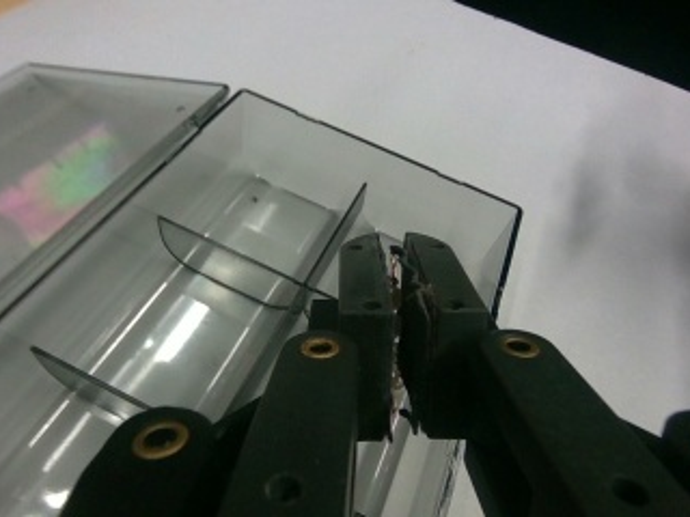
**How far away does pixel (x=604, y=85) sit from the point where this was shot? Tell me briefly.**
It's about 350 mm away.

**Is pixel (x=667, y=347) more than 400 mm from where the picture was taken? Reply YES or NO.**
NO.

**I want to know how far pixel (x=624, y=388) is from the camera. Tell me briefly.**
Estimated at 194 mm.

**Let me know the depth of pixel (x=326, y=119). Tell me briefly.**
That's 263 mm.

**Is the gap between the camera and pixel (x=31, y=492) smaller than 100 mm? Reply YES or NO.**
NO.

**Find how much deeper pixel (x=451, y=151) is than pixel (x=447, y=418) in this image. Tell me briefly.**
Approximately 198 mm.

